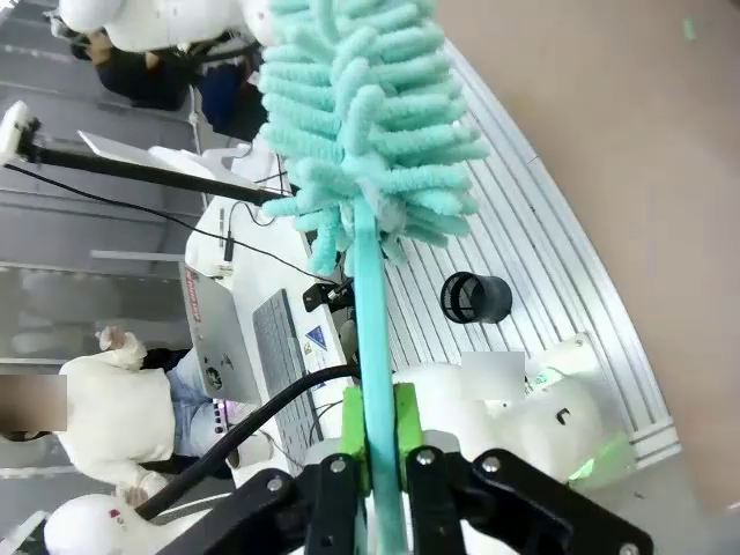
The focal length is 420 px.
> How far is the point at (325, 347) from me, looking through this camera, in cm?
Around 80.9 centimetres.
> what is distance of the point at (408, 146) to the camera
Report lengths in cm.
Around 13.9 centimetres.
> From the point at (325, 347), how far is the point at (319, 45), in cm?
Around 70.1 centimetres.
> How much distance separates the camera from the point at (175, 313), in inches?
Around 104.6 inches.
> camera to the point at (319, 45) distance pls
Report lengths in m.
Around 0.146 metres.
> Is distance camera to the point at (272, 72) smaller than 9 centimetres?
Nope.
